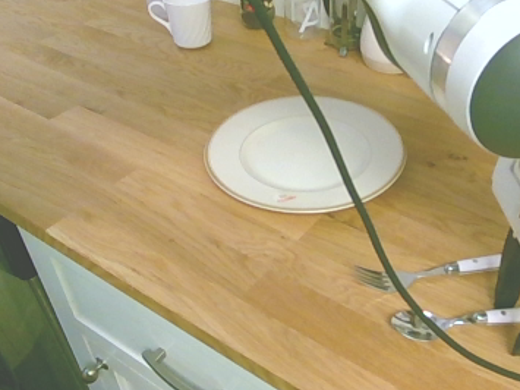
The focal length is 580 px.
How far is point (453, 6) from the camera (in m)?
0.34
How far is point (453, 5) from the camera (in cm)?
34.0
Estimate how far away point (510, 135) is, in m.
0.32
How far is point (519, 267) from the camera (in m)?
0.52
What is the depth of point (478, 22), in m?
0.32
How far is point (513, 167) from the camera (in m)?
0.51
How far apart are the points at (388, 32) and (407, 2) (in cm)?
2.6
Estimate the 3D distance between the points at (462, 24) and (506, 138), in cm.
6.9
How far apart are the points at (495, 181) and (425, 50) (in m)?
0.22
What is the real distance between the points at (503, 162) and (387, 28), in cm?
19.6
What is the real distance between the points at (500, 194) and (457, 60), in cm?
23.6
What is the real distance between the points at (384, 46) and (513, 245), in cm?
22.2
